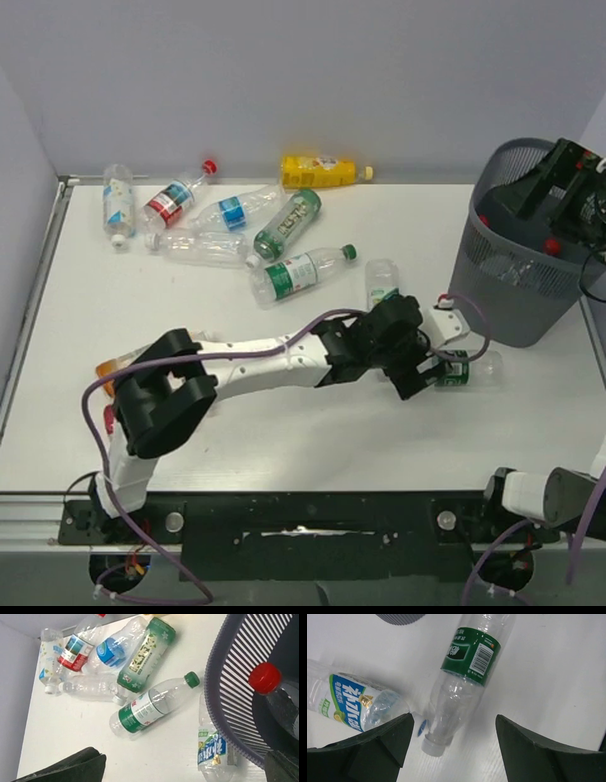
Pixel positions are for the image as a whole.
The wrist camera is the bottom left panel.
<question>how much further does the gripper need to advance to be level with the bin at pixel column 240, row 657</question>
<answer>144 mm</answer>
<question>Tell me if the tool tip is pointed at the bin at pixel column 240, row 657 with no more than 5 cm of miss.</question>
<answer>no</answer>
